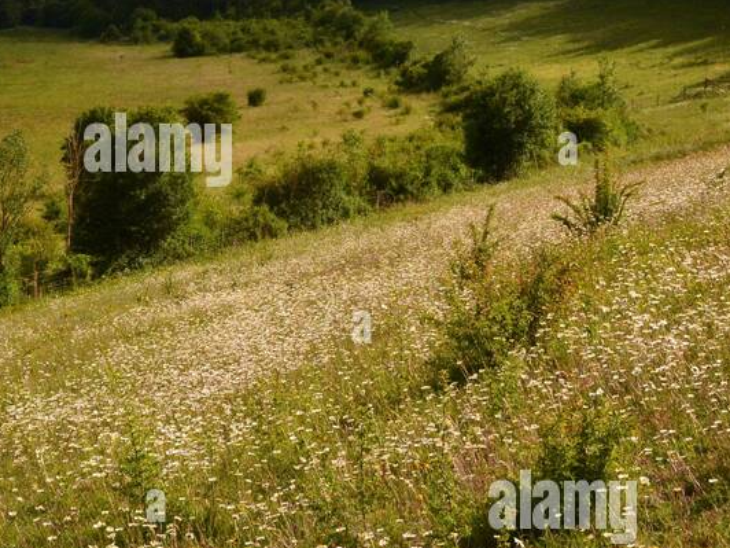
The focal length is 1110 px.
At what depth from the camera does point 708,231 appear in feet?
57.9

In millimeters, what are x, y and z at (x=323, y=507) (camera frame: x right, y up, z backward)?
(-348, -1813, -8831)

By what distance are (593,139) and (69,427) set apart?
148 ft

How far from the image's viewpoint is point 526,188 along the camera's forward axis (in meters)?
39.4

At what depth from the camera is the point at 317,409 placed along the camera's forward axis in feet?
38.5

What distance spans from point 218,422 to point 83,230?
39935 mm

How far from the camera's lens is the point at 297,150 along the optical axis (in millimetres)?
65282

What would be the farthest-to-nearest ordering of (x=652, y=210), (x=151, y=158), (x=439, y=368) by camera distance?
1. (x=151, y=158)
2. (x=652, y=210)
3. (x=439, y=368)

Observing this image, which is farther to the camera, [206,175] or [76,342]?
[206,175]

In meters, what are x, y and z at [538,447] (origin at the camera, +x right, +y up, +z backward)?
(1.34, -1.38, -9.41)

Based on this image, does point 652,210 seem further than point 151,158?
No

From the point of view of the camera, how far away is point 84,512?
1001cm

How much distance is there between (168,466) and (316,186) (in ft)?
131

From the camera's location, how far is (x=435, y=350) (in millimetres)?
13098

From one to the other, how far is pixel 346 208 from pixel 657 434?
39583 mm

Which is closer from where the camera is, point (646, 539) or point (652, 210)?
point (646, 539)

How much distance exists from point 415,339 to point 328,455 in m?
4.37

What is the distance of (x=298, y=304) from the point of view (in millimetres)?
20023

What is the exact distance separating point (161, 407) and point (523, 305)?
4.46 metres

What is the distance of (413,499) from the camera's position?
8.89 meters

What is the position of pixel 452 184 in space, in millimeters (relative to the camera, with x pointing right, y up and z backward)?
(3833, 4118, -52257)

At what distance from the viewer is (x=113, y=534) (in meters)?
9.13

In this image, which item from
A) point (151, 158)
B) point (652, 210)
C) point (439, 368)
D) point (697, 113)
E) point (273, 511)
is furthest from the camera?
point (697, 113)
